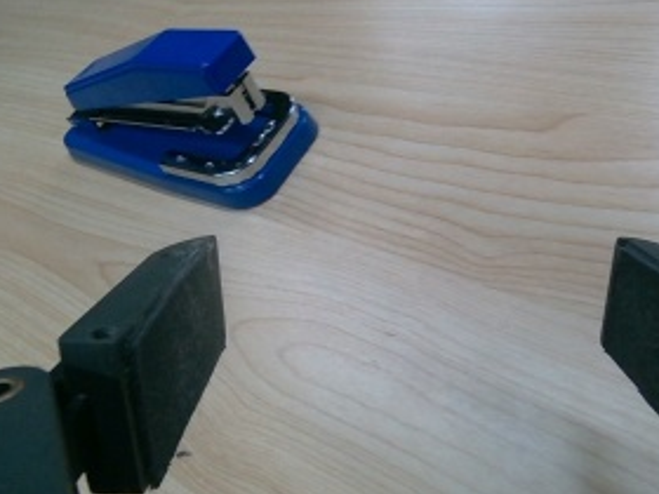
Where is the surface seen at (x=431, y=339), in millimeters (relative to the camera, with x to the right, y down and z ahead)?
(31, 28, 150)

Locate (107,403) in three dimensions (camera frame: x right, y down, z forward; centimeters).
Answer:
(-2.8, 2.0, 6.7)

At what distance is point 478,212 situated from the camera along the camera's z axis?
174 mm

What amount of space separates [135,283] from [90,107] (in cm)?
20.1

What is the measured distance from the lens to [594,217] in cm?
15.9

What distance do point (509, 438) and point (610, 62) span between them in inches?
6.35

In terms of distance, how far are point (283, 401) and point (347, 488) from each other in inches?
1.29

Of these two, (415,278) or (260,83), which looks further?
(260,83)

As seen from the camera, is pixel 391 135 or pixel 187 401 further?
pixel 391 135

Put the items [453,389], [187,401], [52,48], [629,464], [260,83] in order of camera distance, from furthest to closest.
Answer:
[52,48], [260,83], [453,389], [629,464], [187,401]

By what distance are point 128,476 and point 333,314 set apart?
0.336 feet

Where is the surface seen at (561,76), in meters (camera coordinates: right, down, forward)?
(0.097, -0.071, 0.204)

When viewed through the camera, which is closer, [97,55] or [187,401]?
[187,401]

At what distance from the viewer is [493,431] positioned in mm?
129

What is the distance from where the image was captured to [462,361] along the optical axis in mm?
143

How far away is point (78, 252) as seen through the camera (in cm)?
22.9

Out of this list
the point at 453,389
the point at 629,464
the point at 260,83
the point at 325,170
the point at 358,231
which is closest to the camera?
the point at 629,464

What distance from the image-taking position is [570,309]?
0.466 ft

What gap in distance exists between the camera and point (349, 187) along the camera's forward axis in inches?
7.96

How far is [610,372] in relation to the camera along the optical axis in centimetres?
12.8

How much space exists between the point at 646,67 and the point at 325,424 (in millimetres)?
182

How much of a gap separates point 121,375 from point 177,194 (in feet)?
0.578

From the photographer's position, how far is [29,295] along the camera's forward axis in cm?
22.2
